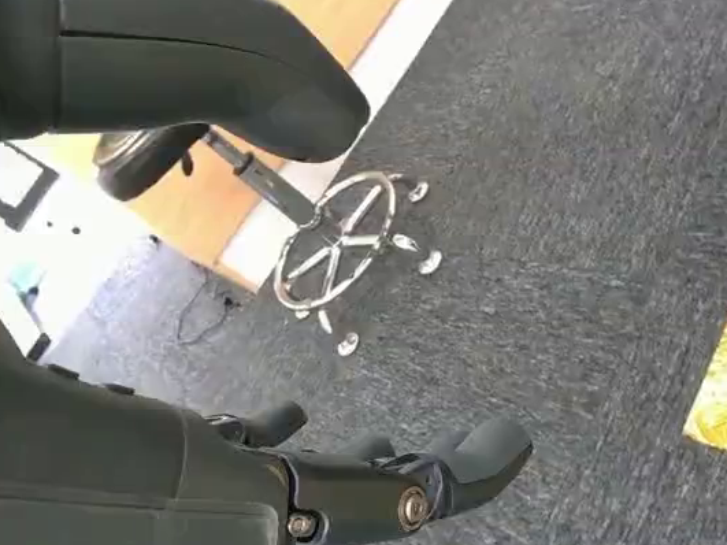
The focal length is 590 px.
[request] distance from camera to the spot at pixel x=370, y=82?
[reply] 1.43 m.
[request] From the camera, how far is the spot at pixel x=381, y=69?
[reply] 1.44 m.
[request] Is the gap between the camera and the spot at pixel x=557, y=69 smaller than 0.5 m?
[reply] No.
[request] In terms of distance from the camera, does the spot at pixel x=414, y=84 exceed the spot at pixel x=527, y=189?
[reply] Yes.
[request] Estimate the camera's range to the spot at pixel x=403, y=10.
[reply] 1.44 m.
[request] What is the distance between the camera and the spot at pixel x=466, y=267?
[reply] 0.93 m.
